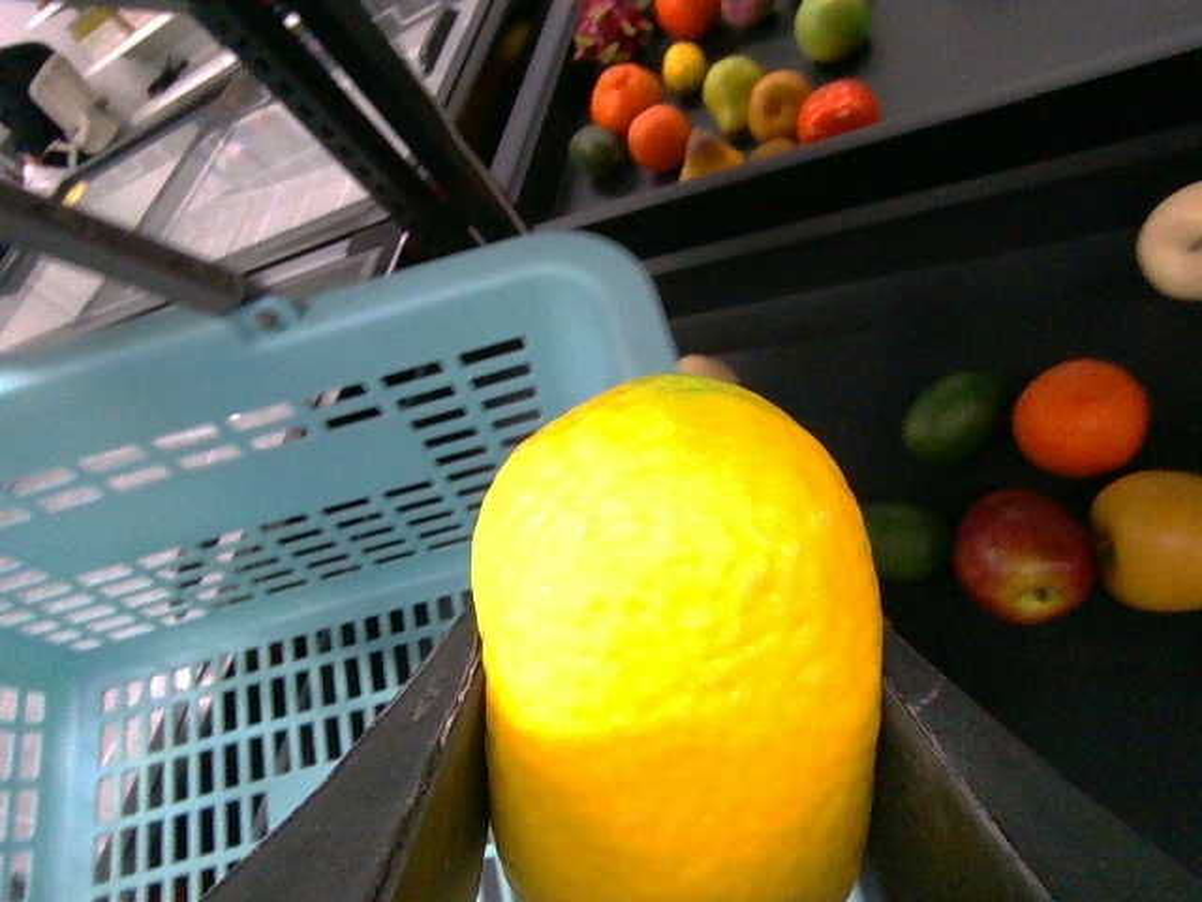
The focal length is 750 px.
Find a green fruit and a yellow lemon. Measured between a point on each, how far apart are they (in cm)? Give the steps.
Green fruit: at (953, 418), depth ≈ 56.0 cm
Yellow lemon: at (673, 581), depth ≈ 7.2 cm
Difference across the image ≈ 26.2 cm
Depth difference = 56.0 − 7.2 = 48.8 cm
Distance = √(difference across the image² + depth difference²) = √(26.2² + 48.8²) = 55.4 cm
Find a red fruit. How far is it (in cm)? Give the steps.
Position in the image: (1020, 553)
Edges: (977, 604), (1070, 511)
Apparent size = √((1070 − 977)² + (604 − 511)²) = 132 px
Physical size ≈ 8.3 cm
Depth = focal length × physical size / apparent size = 750 × 8.3 / 132 = 47.2 cm
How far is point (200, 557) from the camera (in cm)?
35.4
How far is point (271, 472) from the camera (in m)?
0.312
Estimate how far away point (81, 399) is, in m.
0.259
